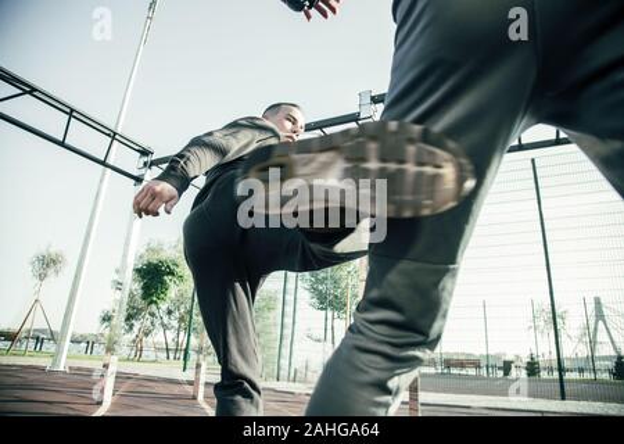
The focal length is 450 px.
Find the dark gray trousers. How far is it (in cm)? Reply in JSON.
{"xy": [240, 282], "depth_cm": 147.0}
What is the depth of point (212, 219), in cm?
141.0
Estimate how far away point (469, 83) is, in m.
0.958
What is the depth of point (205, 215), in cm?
142.1
